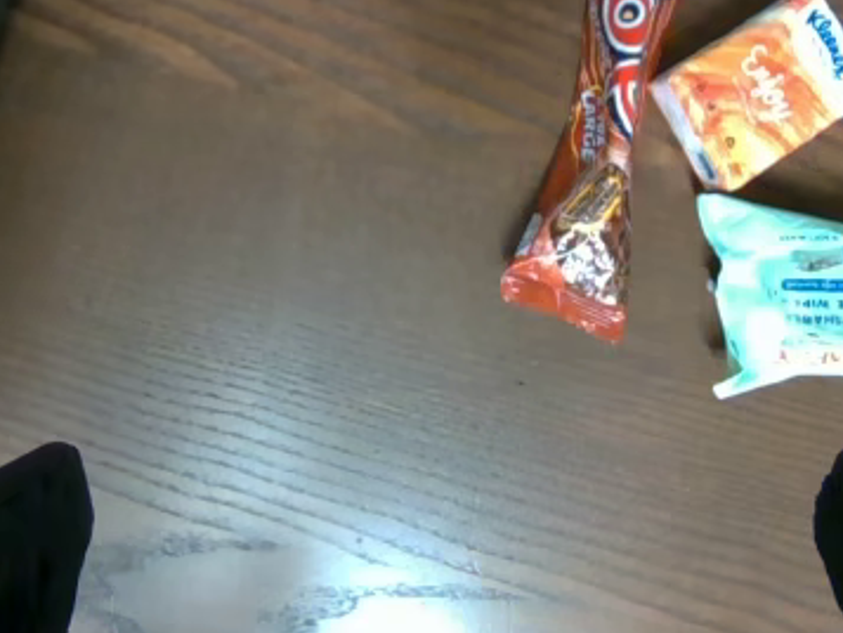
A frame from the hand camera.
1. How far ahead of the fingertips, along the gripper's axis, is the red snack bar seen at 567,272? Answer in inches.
About 7.5 inches
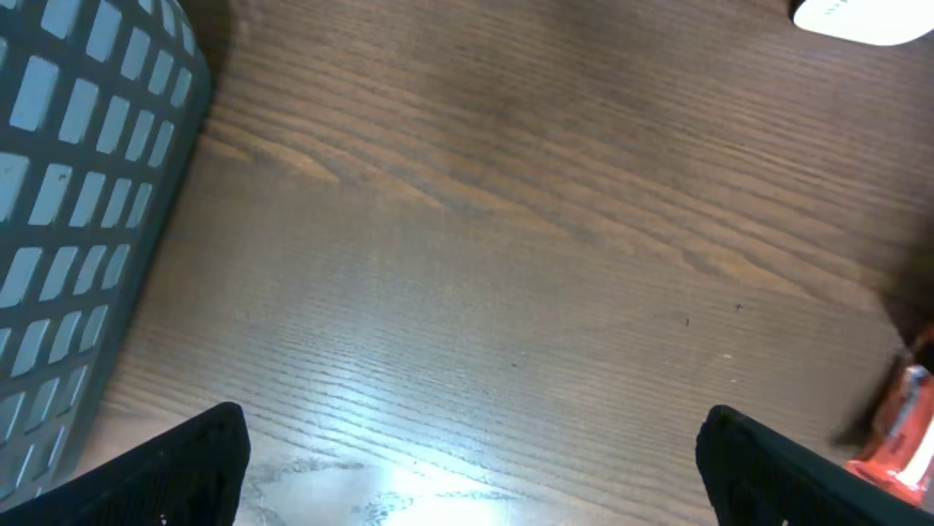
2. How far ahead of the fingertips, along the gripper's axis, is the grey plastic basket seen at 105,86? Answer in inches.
About 5.7 inches
